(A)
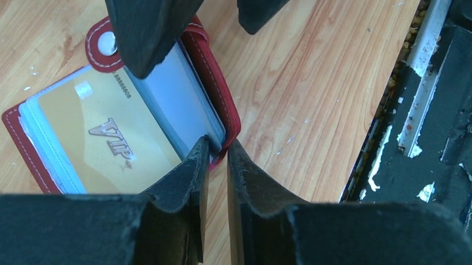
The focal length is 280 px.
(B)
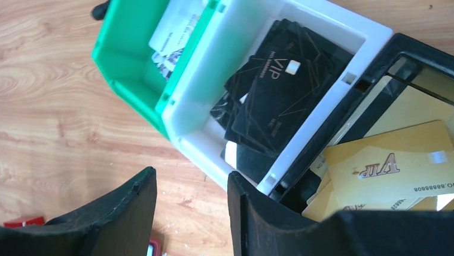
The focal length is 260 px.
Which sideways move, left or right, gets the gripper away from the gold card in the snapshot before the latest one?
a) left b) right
b
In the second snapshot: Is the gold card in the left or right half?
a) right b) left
a
